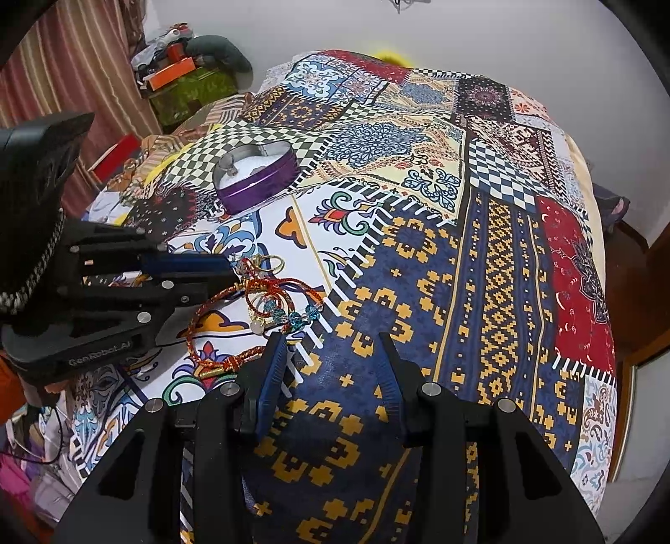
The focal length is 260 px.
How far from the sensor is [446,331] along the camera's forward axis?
132mm

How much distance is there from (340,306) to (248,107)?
0.58m

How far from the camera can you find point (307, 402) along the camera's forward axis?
0.10 m

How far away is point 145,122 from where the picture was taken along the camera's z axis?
47.38 inches

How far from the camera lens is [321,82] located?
1.483ft

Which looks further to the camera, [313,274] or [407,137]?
[407,137]

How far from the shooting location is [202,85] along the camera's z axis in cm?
110.4

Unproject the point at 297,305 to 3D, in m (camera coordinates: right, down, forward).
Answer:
(-0.016, 0.016, 0.143)

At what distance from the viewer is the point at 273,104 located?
1.382 feet

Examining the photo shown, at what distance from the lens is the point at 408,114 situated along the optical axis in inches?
12.98

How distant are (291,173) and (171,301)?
0.20 meters

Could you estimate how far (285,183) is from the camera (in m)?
0.27

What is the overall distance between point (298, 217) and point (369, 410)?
14.1 cm

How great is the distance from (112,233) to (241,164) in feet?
0.65

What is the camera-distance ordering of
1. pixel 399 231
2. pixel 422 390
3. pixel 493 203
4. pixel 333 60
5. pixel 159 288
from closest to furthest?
pixel 422 390
pixel 159 288
pixel 399 231
pixel 493 203
pixel 333 60

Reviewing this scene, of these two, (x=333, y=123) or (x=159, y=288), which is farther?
(x=333, y=123)

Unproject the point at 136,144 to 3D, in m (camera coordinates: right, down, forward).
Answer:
(-0.912, -0.638, 0.868)
